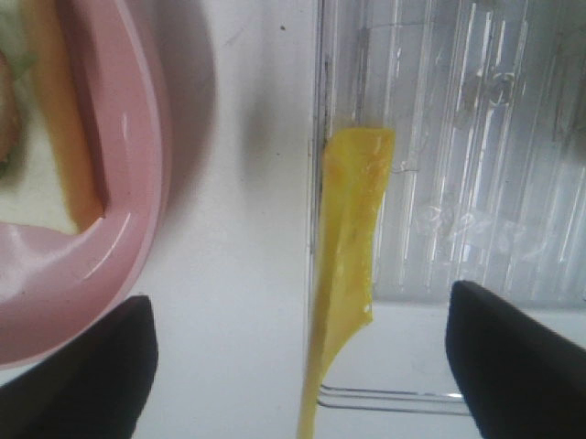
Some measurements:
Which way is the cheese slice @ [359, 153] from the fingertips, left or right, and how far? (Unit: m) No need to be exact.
0.03 right
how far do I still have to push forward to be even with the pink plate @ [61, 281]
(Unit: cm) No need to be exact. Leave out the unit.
7
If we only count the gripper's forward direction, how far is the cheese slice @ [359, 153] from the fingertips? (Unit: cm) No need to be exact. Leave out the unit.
7
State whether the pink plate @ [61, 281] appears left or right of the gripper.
left
